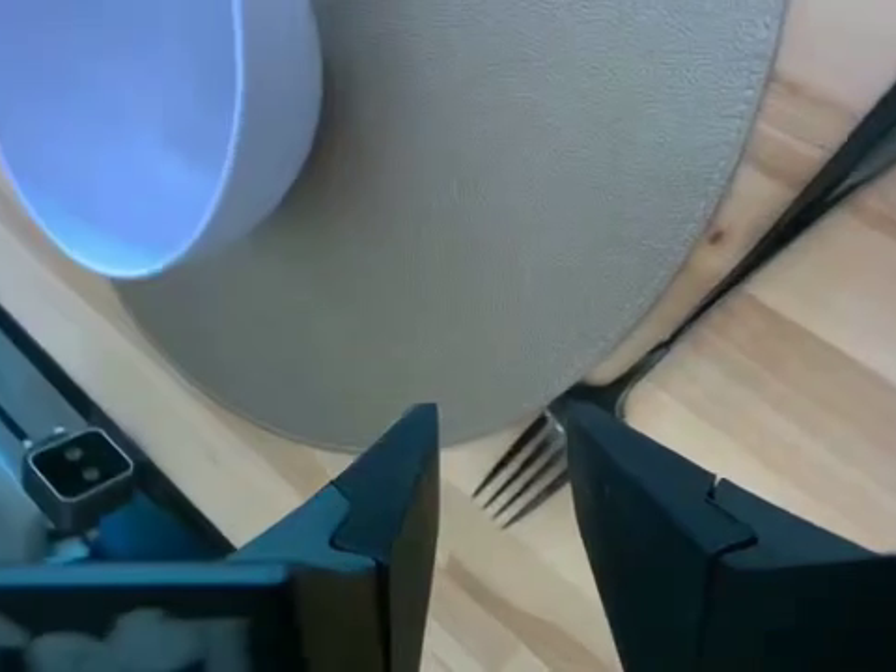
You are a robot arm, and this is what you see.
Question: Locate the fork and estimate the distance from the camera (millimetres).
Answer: (824, 191), 170 mm

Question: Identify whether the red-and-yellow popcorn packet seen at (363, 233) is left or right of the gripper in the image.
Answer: not in the image

